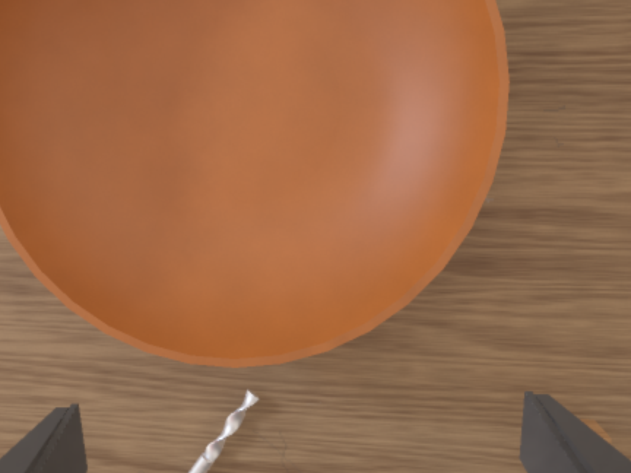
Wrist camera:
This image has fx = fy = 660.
[request] How far off is the bowl at column 237, row 105 from whoever took this picture, in inches?
[reply] Approximately 10.0in.
[request] Does point column 501, row 215 lie beyond 6in of the camera?
[reply] yes
[request] How far off is point column 70, row 203 from whoever took this picture, in inches?
[reply] About 9.6in from the camera.
[request] How far back from the lens is point column 520, row 300, in inches?
[reply] Roughly 10.1in.
[request] How far from the camera would you say point column 343, row 38 is, in inches?
[reply] Estimated at 9.7in.
[request] I'd like the distance from the camera to point column 495, row 209. I need it in inches.
[reply] Approximately 10.0in.
[request] How far is point column 341, row 102 from where the picture was taken, in inches?
[reply] It's 9.8in away.
